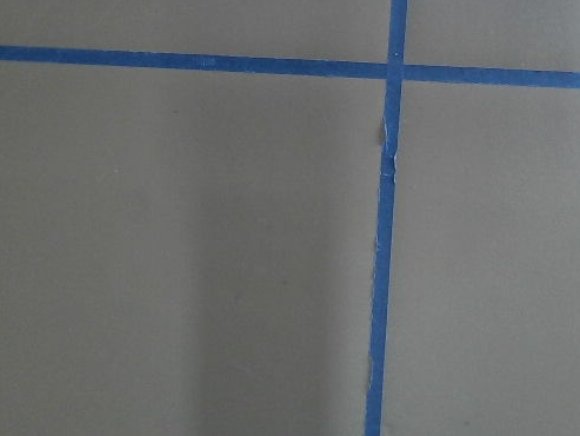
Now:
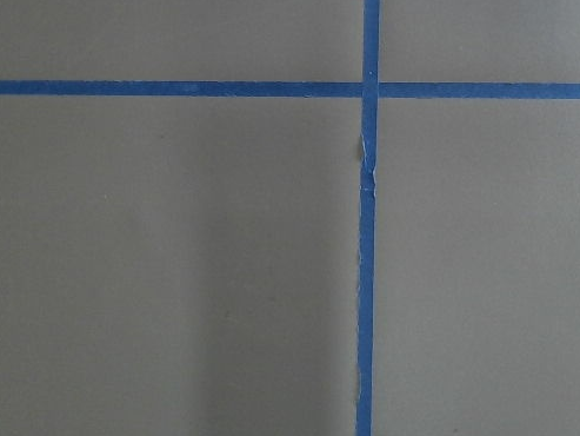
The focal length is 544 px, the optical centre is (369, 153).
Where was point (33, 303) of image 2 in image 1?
[38, 277]
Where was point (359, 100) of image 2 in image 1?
[383, 82]
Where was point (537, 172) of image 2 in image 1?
[563, 164]
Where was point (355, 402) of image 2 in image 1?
[366, 391]
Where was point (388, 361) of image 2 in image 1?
[402, 350]
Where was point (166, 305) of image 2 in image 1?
[175, 285]
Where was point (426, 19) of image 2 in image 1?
[456, 0]
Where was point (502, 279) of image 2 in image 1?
[522, 272]
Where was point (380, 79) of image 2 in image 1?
[406, 61]
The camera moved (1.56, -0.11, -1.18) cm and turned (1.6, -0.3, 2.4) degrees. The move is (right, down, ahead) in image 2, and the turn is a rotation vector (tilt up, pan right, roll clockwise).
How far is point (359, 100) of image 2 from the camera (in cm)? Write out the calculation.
Match in image 1: (383, 82)
Lens distortion: small
Corrected for the turn = (383, 82) rotated by (-1.6, 0.3, -2.4) degrees = (383, 97)
Disparity in x = 383 - 359 = 24 px
Pixels from centre = 383 - 369 = 14 px
Depth = (focal length · move right - pixels from centre · move ahead) / disparity = (544 · 1.56 - 14 · (-1.18)) / 24 = (848.64 - (-16.52)) / 24 = 865.16 / 24 = 36.0 cm
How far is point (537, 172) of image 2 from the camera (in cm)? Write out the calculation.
Match in image 1: (563, 164)
Lens distortion: small
Corrected for the turn = (563, 164) rotated by (-1.6, 0.3, -2.4) degrees = (567, 171)
Disparity in x = 567 - 537 = 30 px
Pixels from centre = 567 - 369 = 198 px
Depth = (focal length · move right - pixels from centre · move ahead) / disparity = (544 · 1.56 - 198 · (-1.18)) / 30 = (848.64 - (-233.64)) / 30 = 1082.28 / 30 = 36.1 cm
